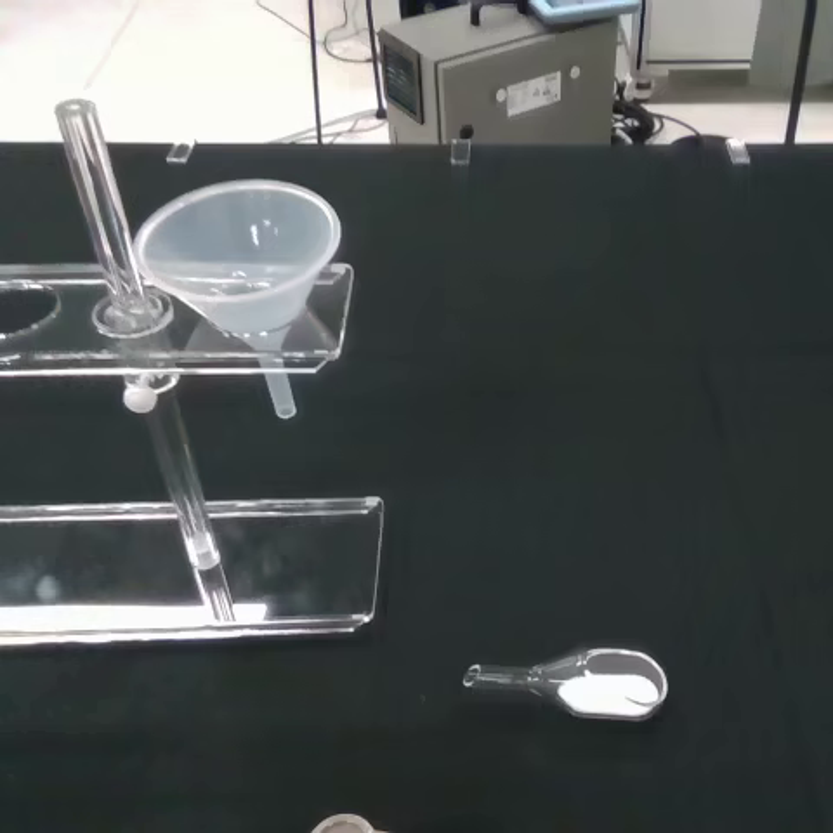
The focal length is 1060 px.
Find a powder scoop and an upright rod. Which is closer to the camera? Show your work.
Powder scoop: pixel (582, 682), depth: about 55.6 cm
Upright rod: pixel (98, 203), depth: about 46.2 cm
Compare the depths: 46.2 < 55.6
Closer to the camera: upright rod
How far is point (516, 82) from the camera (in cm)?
201.2
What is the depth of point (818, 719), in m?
0.557
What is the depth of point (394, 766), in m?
0.528
